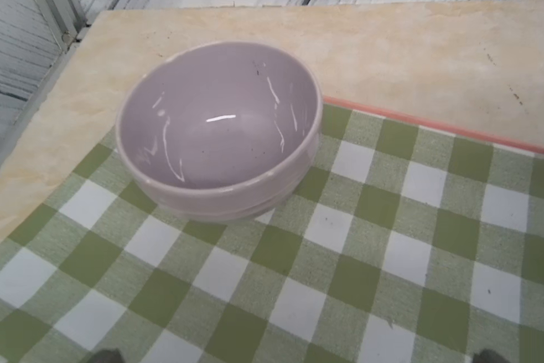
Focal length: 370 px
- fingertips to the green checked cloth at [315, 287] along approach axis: 3.3 inches
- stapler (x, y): not visible
